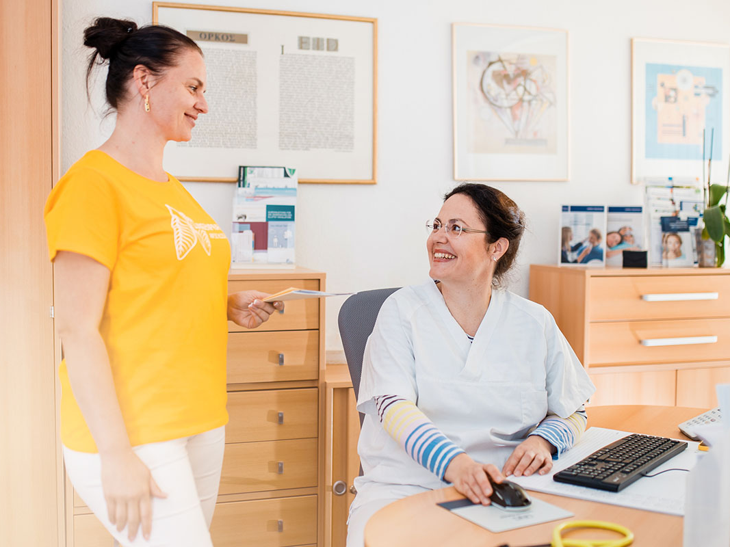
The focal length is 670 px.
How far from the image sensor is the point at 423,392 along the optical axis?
5.17ft

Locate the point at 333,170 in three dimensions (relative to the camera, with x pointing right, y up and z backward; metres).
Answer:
(-0.13, 0.44, -2.84)

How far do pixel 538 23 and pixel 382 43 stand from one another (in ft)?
2.49

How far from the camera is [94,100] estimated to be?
259cm

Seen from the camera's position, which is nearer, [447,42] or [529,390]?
[529,390]

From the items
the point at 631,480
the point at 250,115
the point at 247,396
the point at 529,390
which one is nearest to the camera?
the point at 631,480

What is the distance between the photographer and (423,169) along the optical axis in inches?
116

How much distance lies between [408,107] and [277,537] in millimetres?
1810

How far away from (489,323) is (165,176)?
0.84 metres

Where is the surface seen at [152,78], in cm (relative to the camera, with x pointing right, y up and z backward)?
(-44, 40, -139)

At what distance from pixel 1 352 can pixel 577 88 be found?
261 centimetres

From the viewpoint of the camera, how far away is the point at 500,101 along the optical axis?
3014 millimetres

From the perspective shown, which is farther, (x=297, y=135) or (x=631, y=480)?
(x=297, y=135)

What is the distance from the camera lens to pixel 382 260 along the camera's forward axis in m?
2.92

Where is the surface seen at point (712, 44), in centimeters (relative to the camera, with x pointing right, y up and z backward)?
(170, 112, -325)

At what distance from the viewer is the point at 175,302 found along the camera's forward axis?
1321mm

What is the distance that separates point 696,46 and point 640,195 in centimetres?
78

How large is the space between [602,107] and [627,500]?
2.40 m

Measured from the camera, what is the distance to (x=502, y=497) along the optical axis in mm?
1151

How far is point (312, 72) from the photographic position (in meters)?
2.80

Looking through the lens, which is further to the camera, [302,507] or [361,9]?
[361,9]

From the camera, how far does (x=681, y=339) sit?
9.13 ft

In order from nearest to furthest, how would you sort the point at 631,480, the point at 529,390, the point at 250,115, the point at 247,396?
the point at 631,480 → the point at 529,390 → the point at 247,396 → the point at 250,115
